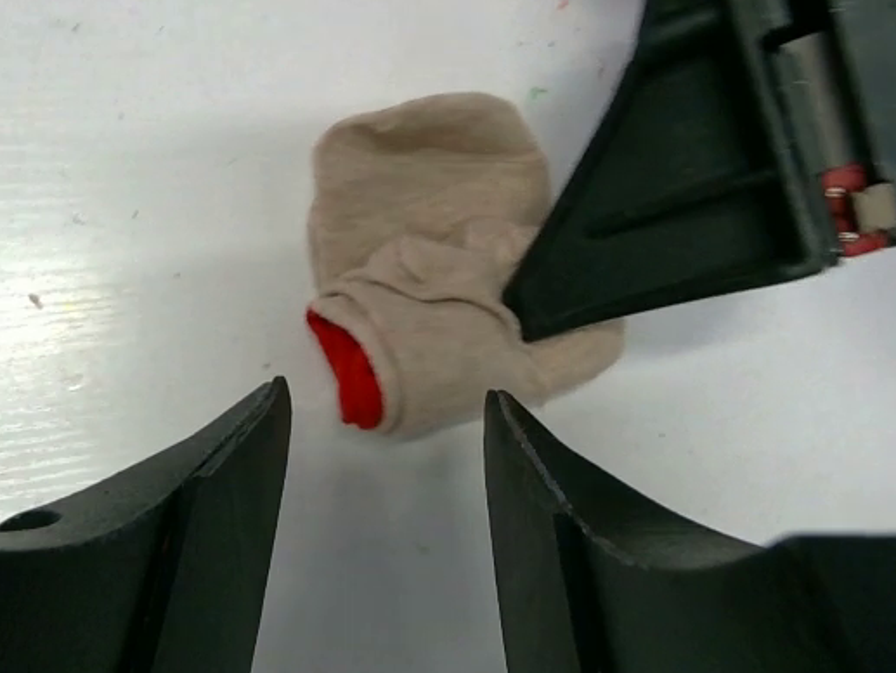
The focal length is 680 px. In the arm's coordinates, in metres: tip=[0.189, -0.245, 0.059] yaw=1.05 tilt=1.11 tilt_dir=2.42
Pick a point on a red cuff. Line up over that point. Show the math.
Red cuff: pixel (359, 394)
Going straight down, the gripper lands at: (339, 410)
Error right in the picture ≈ 0.004 m
Error up in the picture ≈ 0.005 m
Picture right, in the arm's axes = (cos(yaw), sin(yaw)) = (cos(1.05), sin(1.05)) = (0.498, 0.867)
Picture up, in the arm's axes = (-sin(yaw), cos(yaw)) = (-0.867, 0.498)
Move = error right × picture right + error up × picture up = 0.004 × (0.498, 0.867) + 0.005 × (-0.867, 0.498) = (-0.002, 0.006) m
Target = tip + move = (0.189, -0.245) + (-0.002, 0.006) = (0.187, -0.239) m
Length of the move = √((-0.002)² + 0.006²) = 0.006 m
Lined up before the move (within 0.02 m)? 0.006 < 0.02, so yes
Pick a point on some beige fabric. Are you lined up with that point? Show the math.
Beige fabric: pixel (428, 209)
Going straight down, the gripper lands at: (339, 410)
Error right in the picture ≈ 0.026 m
Error up in the picture ≈ 0.062 m
Picture right, in the arm's axes = (cos(yaw), sin(yaw)) = (cos(1.05), sin(1.05)) = (0.498, 0.867)
Picture up, in the arm's axes = (-sin(yaw), cos(yaw)) = (-0.867, 0.498)
Move = error right × picture right + error up × picture up = 0.026 × (0.498, 0.867) + 0.062 × (-0.867, 0.498) = (-0.041, 0.053) m
Target = tip + move = (0.189, -0.245) + (-0.041, 0.053) = (0.148, -0.192) m
Length of the move = √((-0.041)² + 0.053²) = 0.067 m
Lined up (within 0.02 m)? 0.067 ≥ 0.02, so no
